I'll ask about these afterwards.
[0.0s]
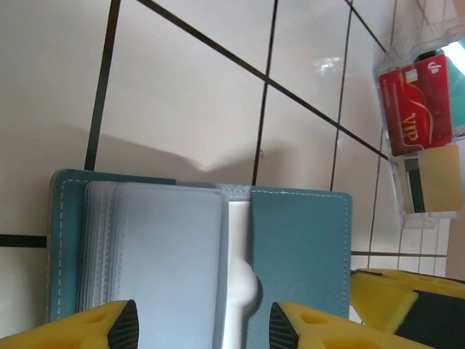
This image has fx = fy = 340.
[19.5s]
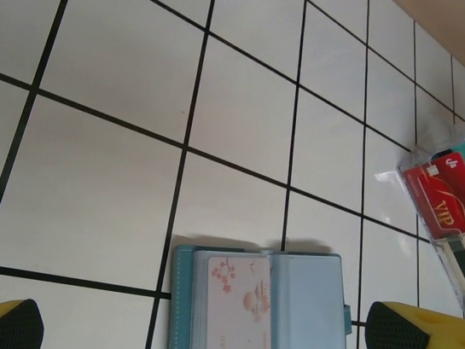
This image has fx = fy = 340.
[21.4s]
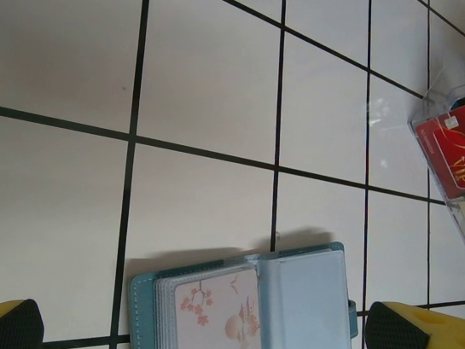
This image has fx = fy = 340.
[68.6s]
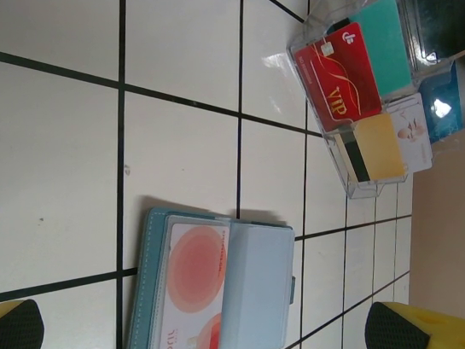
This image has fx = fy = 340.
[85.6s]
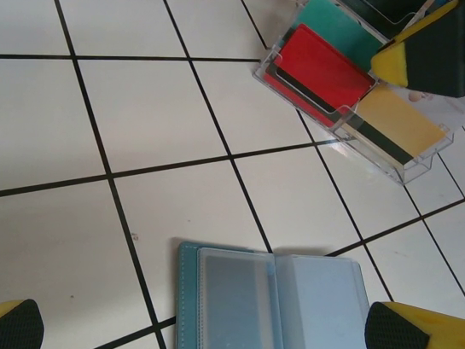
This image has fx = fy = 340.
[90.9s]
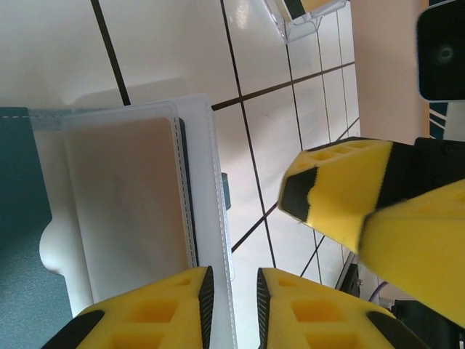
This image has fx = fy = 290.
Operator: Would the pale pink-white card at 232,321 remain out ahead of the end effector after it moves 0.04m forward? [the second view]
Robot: yep
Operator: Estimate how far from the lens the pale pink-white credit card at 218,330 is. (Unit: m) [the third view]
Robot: 0.176m
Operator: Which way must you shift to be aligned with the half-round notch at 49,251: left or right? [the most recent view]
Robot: left
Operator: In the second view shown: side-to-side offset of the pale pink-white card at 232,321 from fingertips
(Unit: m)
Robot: right 0.020m
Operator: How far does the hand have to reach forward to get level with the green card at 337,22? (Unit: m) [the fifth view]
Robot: 0.264m
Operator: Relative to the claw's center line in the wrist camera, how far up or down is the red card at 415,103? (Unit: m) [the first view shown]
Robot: up 0.009m
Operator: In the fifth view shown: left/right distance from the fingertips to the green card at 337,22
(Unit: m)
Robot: right 0.119m
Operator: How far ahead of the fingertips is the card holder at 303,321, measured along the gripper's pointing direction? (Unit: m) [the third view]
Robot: 0.085m
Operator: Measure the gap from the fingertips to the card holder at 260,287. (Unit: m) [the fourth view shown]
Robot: 0.164m
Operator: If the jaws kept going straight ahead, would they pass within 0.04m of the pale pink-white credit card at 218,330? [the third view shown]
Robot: nope
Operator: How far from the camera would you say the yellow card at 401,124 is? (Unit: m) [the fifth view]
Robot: 0.326m
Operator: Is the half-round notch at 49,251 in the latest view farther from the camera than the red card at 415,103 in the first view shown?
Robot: nope
